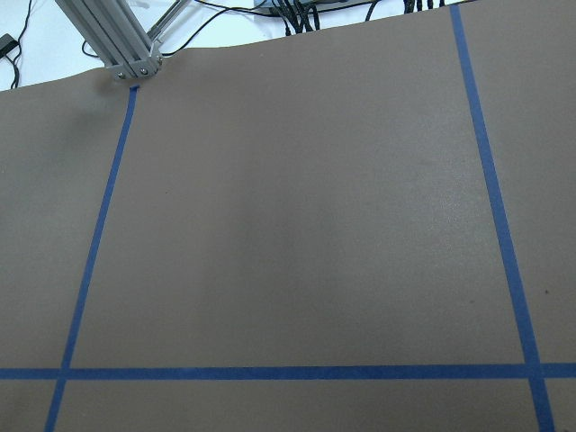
Question: depth of the spot at (x=154, y=220)
(Unit: meters) No need to be exact. Reply in plain English.
Answer: About 0.44 metres from the camera.

Question: For the log: distance between the spot at (x=349, y=324) and the spot at (x=154, y=220) in meters? No need to be exact. Reply in plain English.
Answer: approx 0.23 metres

Question: Give me the range from the camera to the spot at (x=214, y=75). (Unit: meters) No need to be exact. Reply in plain English.
Answer: It's roughly 0.52 metres from the lens.

Question: How far is the spot at (x=37, y=137) beyond the spot at (x=417, y=23) as seen from the camera in meters? No need to be exact. Reply in plain English.
Answer: Something like 0.08 metres.

Question: Does the spot at (x=471, y=67) fall at a range of less than 0.3 metres from the camera? True or false?
Answer: false

